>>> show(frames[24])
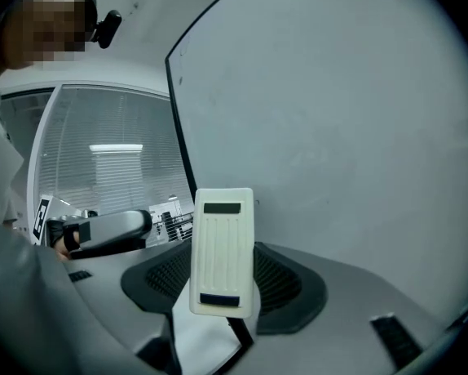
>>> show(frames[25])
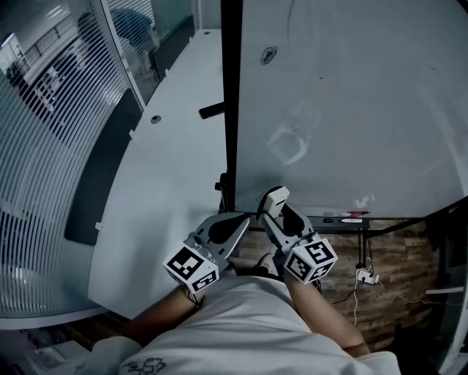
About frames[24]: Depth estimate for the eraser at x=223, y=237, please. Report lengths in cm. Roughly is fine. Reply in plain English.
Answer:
The camera is separated from the eraser at x=223, y=237 by 9 centimetres.
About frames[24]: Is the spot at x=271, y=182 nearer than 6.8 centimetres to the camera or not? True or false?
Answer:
false
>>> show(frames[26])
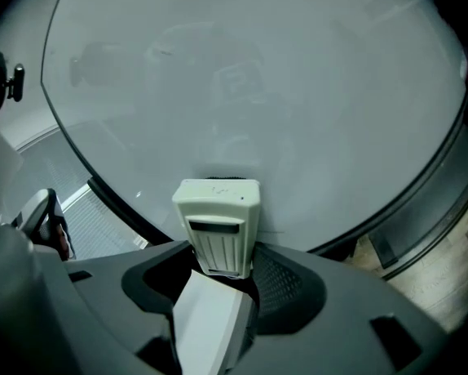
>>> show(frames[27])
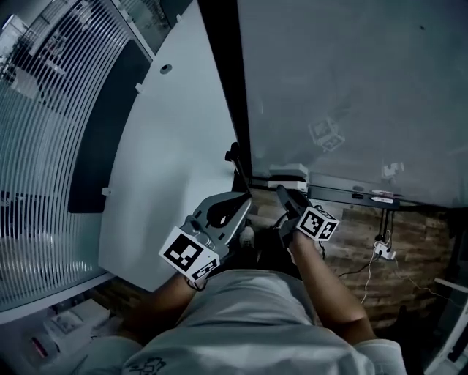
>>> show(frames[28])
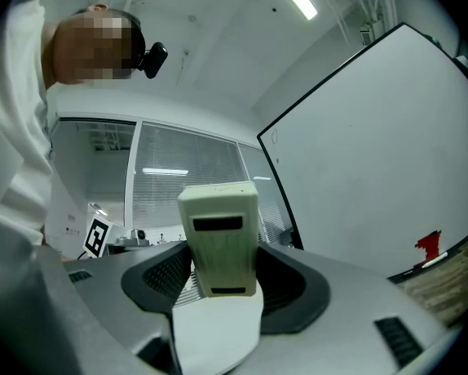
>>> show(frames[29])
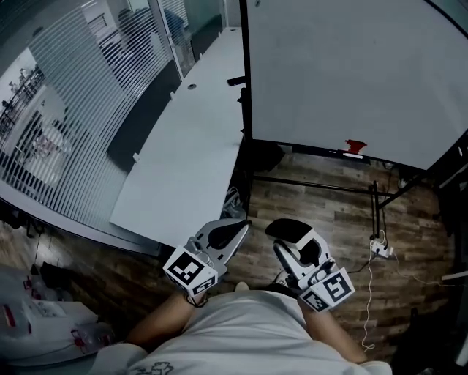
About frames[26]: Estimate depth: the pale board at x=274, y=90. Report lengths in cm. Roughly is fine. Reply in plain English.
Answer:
Along the camera's viewing axis, the pale board at x=274, y=90 is 7 centimetres out.
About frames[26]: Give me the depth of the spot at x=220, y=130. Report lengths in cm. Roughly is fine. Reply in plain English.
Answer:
Relative to the camera, the spot at x=220, y=130 sits at a depth of 9 centimetres.
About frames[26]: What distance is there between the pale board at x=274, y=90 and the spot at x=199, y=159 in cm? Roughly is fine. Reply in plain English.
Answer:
The Euclidean distance from the pale board at x=274, y=90 to the spot at x=199, y=159 measures 8 centimetres.
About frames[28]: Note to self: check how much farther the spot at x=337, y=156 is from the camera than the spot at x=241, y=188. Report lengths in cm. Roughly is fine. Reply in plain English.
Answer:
The depth gap between the spot at x=241, y=188 and the farther spot at x=337, y=156 is 33 centimetres.
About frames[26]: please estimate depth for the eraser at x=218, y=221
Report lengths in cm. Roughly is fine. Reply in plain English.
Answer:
The eraser at x=218, y=221 appears at a camera distance of 7 centimetres.
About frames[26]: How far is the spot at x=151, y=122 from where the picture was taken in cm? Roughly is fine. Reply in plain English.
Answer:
Along the camera's viewing axis, the spot at x=151, y=122 is 9 centimetres out.
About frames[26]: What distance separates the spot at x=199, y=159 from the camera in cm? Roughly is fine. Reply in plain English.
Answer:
From where the picture was taken, the spot at x=199, y=159 is about 10 centimetres away.
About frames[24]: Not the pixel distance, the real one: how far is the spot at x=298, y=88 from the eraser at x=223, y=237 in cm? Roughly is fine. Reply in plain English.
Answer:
The straight-line distance between the spot at x=298, y=88 and the eraser at x=223, y=237 is 17 centimetres.
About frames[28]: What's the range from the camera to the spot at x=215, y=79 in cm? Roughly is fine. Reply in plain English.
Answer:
The spot at x=215, y=79 has a depth from the camera of 175 centimetres.
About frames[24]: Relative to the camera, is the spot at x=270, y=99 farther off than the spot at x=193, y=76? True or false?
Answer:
false
